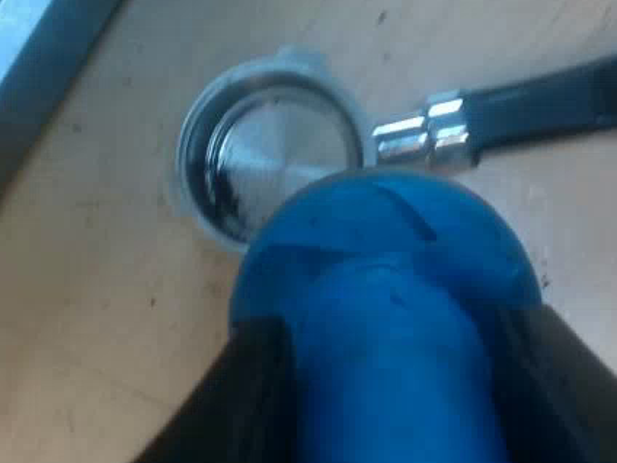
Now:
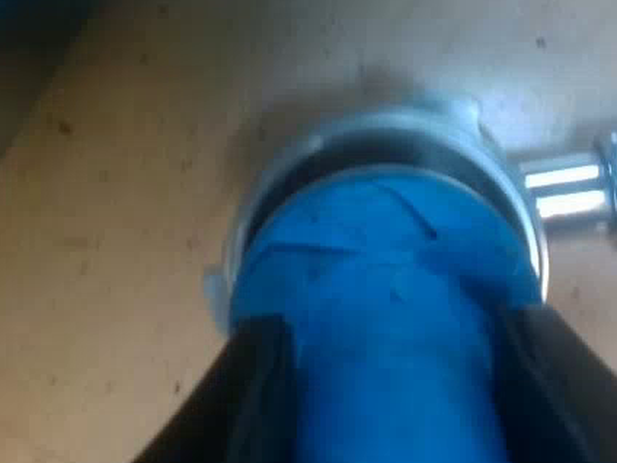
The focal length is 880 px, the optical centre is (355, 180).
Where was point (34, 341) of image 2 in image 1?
[53, 273]
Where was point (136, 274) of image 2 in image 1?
[122, 223]
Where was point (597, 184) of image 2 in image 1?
[418, 130]
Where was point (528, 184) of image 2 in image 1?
[376, 133]
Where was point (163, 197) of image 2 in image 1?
[139, 169]
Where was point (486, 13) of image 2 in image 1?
[345, 39]
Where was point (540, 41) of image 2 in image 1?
[382, 54]
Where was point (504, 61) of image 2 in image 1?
[360, 68]
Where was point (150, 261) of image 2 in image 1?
[132, 213]
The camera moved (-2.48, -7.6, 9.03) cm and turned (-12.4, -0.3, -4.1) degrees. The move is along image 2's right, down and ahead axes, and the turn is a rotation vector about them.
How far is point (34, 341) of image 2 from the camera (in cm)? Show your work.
In image 1: (53, 273)
Lens distortion: small
Without the rotation = (53, 273) rotated by (12.4, 0.3, 4.1) degrees = (58, 60)
Disparity in y = 60 - 341 = -281 px
Pixels from centre = 60 - 180 = -120 px
Depth = (focal length * move down - pixels from centre * move ahead) / disparity = (880 * (-7.6) - (-120) * 9.03) / (-281) = (-6688 - (-1083.6)) / (-281) = -5604.4 / (-281) = 19.9 cm
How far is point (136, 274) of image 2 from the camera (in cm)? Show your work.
In image 1: (122, 223)
Lens distortion: small
Without the rotation = (122, 223) rotated by (12.4, 0.3, 4.1) degrees = (128, 14)
Disparity in y = 14 - 274 = -260 px
Pixels from centre = 14 - 180 = -166 px
Depth = (focal length * move down - pixels from centre * move ahead) / disparity = (880 * (-7.6) - (-166) * 9.03) / (-260) = (-6688 - (-1498.98)) / (-260) = -5189.02 / (-260) = 20.0 cm
